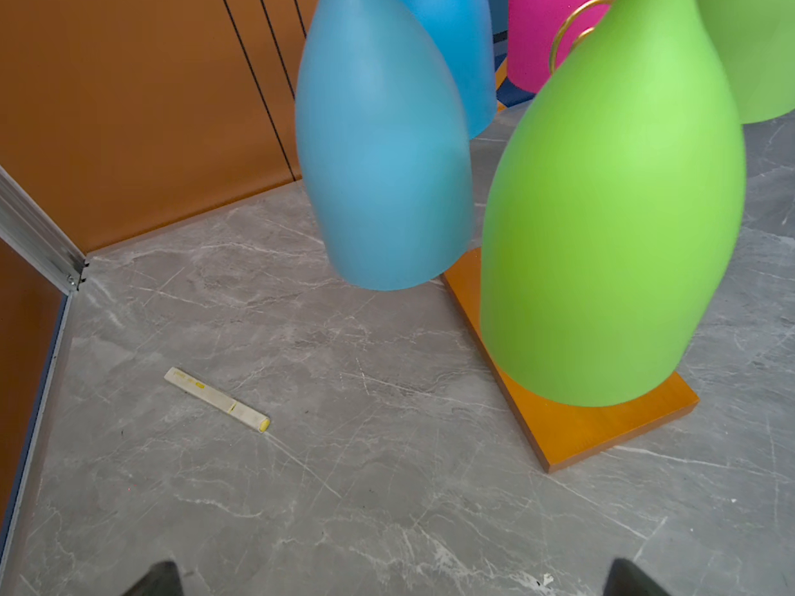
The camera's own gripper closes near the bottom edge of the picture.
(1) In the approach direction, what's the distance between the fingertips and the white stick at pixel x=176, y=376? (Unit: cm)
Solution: About 31.3 centimeters, forward only.
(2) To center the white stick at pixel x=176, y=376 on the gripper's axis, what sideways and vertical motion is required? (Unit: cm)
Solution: Move the gripper 21.4 centimeters to the left and 13.8 centimeters down.
